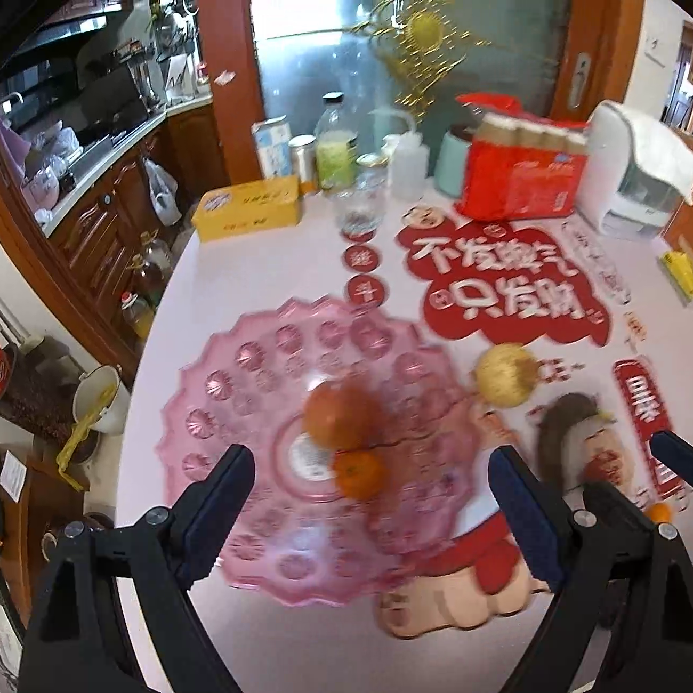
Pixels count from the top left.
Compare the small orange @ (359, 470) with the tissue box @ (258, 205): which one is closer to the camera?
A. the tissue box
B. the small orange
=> B
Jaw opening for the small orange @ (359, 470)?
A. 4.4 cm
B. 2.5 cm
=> A
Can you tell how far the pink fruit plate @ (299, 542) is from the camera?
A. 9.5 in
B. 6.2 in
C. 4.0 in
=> A
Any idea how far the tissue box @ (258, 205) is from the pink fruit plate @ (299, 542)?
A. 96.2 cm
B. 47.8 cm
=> B
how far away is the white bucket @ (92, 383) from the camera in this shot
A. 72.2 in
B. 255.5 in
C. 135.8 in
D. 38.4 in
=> D
